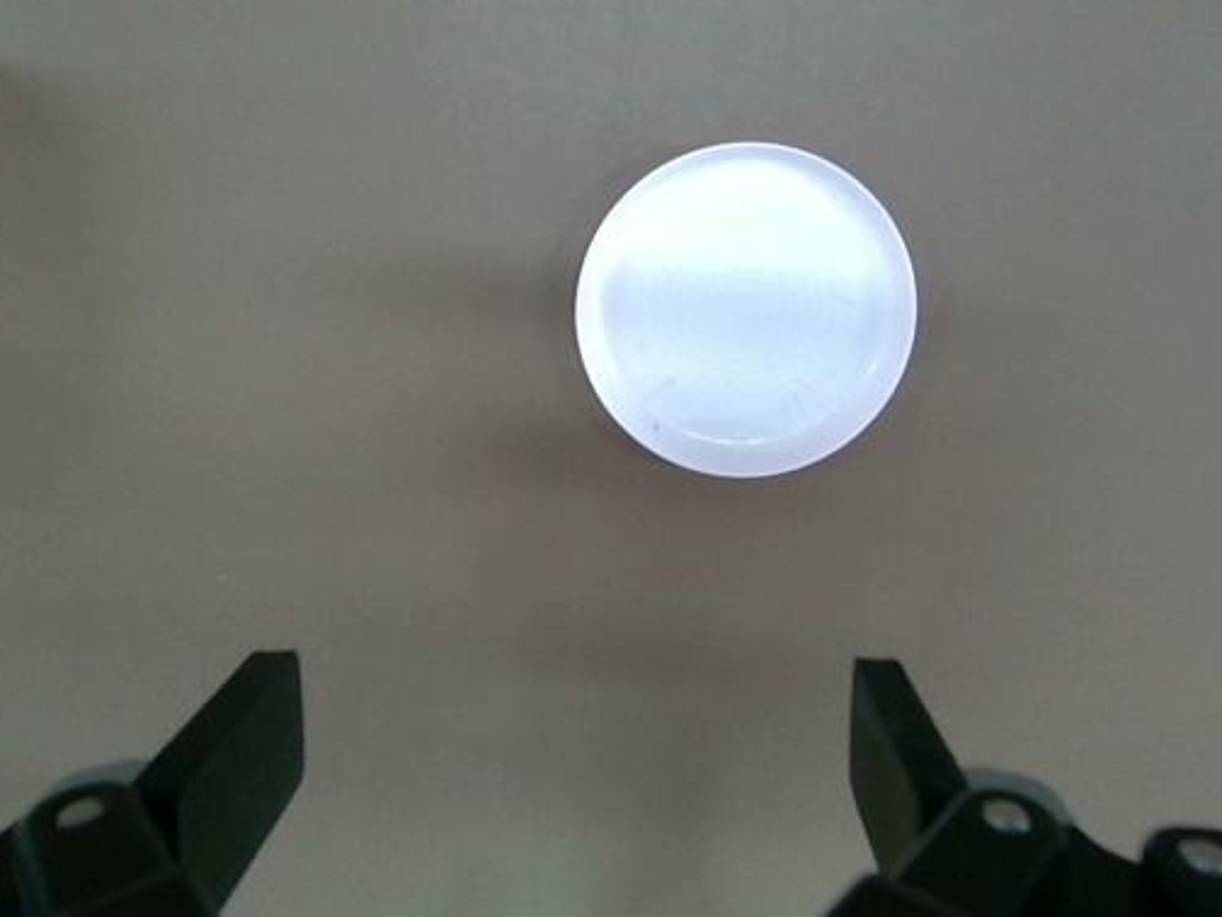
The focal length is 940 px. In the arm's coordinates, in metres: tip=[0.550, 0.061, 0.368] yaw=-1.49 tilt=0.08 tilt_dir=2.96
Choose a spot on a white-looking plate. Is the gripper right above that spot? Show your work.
White-looking plate: pixel (747, 287)
Where the gripper would land: (635, 320)
Offset right in the image: about 0.063 m
Offset up in the image: about 0.018 m
Image right, in the arm's axes = (cos(yaw), sin(yaw)) = (cos(-1.49), sin(-1.49)) = (0.081, -0.997)
Image up, in the arm's axes = (-sin(yaw), cos(yaw)) = (0.997, 0.081)
Move = offset right * image right + offset up * image up = 0.063 * (0.081, -0.997) + 0.018 * (0.997, 0.081) = (0.023, -0.061) m
New position = tip + move = (0.550, 0.061) + (0.023, -0.061) = (0.573, 0.000) m
Length of the move = sqrt(0.023^2 + (-0.061)^2) = 0.065 m
Lined up (within 0.02 m)? 0.065 >= 0.02, so no
